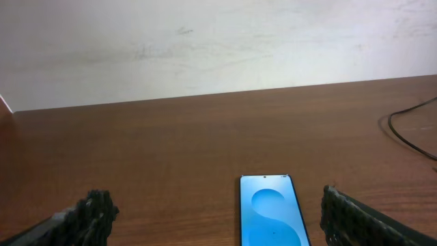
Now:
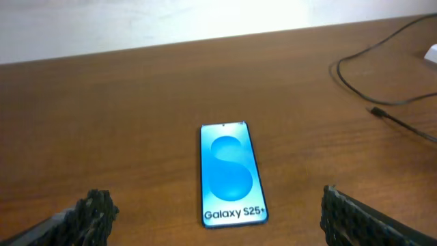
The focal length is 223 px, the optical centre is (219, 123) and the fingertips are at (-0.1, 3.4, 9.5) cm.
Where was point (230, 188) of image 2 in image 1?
out of view
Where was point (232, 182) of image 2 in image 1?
[275, 242]
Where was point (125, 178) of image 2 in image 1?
[158, 225]
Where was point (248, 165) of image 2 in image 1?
[295, 224]
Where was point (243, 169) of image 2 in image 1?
[288, 229]
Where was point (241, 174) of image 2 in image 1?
[286, 235]
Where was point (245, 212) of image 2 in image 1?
out of view
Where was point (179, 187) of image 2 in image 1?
[215, 242]
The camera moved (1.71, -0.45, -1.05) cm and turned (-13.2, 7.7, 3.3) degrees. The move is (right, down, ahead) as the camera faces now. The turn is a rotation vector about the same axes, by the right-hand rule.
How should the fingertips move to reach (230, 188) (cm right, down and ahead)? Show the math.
Same point in image 1: out of view, so can't triangulate
Depth by eye ≈ 27.2 cm
Right of the camera = (x - centre x) · depth / focal length = (230 - 219) · 27.2 / 223 = 1.3 cm
Down from the camera = (y - centre y) · depth / focal length = (188 - 123) · 27.2 / 223 = 7.9 cm
From the fingertips = (right, down, depth) - fingertips = (1.3, 7.9, 27.2) - (-0.1, 3.4, 9.5) = (1.4, 4.5, 17.7) cm
Would the fingertips close on that exact spot? no
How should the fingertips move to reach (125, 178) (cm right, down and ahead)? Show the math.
Same point in image 1: (158, 225)
Lens distortion: small
Corrected for the turn = (158, 225) rotated by (13.2, -7.7, -3.3) degrees = (135, 175)
Shift in x = 135 - 125 = 10 px
Pixels from centre = 135 - 219 = -84 px
Depth = (focal length · move right - pixels from centre · move ahead) / shift = (223 · 1.71 - (-84) · (-1.05)) / 10 = (381.33 - 88.2) / 10 = 293.13 / 10 = 29.3 cm
Right of the camera = (x - centre x) · depth / focal length = (125 - 219) · 29.3 / 223 = -12.4 cm
Down from the camera = (y - centre y) · depth / focal length = (178 - 123) · 29.3 / 223 = 7.2 cm
From the fingertips = (right, down, depth) - fingertips = (-12.4, 7.2, 29.3) - (-0.1, 3.4, 9.5) = (-12.3, 3.8, 19.8) cm
Would the fingertips close on that exact spot? no
